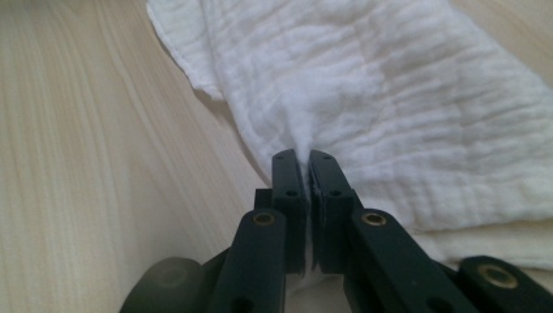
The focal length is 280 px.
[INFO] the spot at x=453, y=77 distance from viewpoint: 9.7cm
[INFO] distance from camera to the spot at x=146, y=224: 12.3cm
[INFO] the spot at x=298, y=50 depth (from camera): 13.3cm
